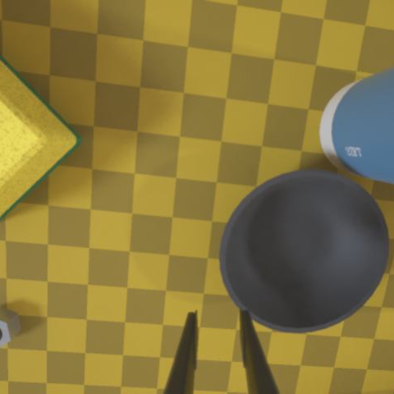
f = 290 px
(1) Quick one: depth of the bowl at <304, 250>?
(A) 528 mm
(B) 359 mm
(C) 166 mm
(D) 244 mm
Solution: (C)
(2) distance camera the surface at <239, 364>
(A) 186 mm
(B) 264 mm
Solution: (A)
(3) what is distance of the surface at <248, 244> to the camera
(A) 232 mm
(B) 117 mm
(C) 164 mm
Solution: (C)
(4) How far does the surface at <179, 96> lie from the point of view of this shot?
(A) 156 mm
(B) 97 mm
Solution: (A)
